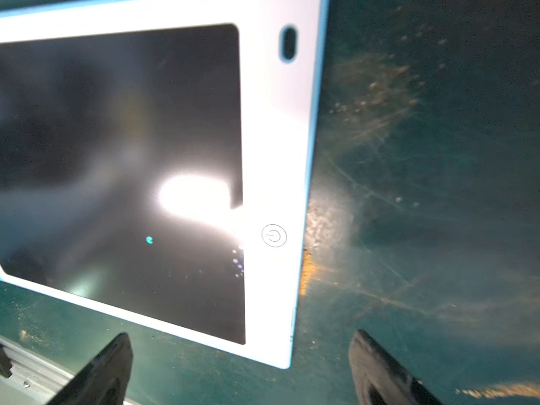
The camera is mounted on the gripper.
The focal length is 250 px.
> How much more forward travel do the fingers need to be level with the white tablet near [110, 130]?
7 cm.
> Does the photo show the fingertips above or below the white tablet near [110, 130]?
Below.
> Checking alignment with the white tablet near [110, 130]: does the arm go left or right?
Left.
